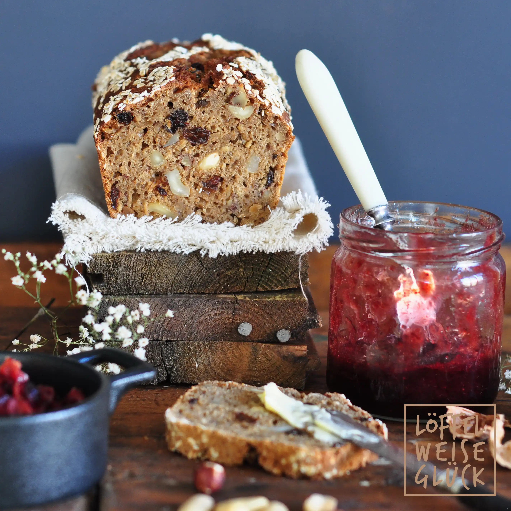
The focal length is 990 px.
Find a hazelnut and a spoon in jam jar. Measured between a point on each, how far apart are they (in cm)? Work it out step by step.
Hazelnut: pixel (209, 477), depth ≈ 39.3 cm
Spoon in jam jar: pixel (342, 135), depth ≈ 46.5 cm
Offset in the image plane ≈ 15.6 cm
Depth offset = 46.5 - 39.3 = 7.2 cm
Straight-line distance = √(offset in the image plane² + depth offset²) = √(15.6² + 7.2²) = 17.2 cm
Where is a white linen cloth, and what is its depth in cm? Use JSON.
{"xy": [168, 232], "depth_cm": 48.2}
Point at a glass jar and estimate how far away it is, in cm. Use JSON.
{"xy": [417, 308], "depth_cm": 44.3}
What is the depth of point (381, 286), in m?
0.45
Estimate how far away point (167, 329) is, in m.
0.49
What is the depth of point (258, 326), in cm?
49.4
